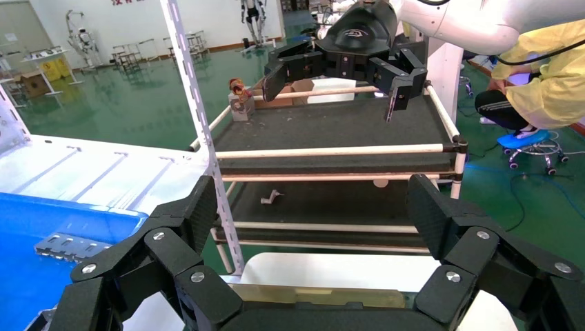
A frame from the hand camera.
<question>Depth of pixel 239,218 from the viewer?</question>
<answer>Estimated at 152.2 cm.</answer>
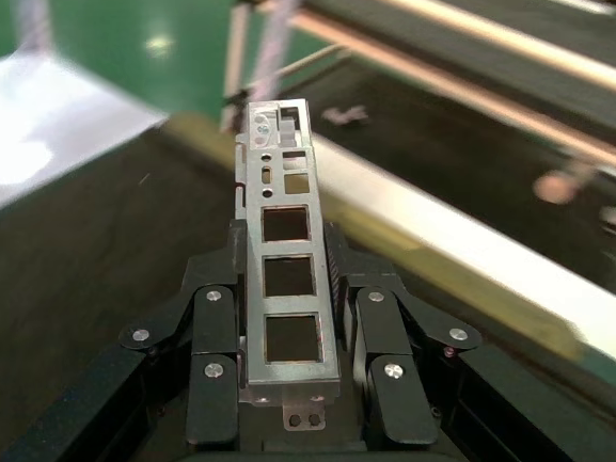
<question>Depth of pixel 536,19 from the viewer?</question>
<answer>Estimated at 120.5 cm.</answer>
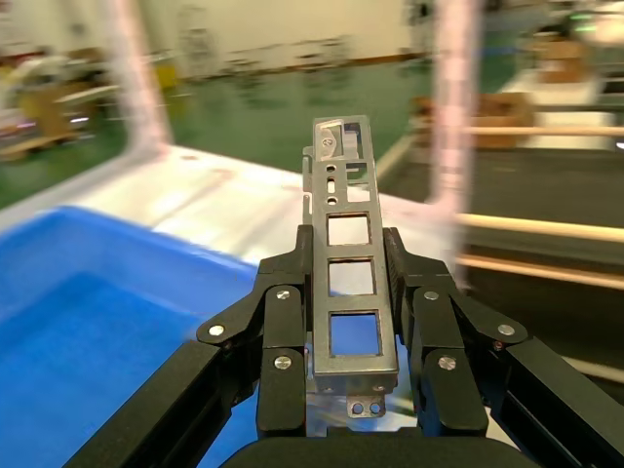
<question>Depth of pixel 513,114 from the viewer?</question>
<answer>Estimated at 166.0 cm.</answer>
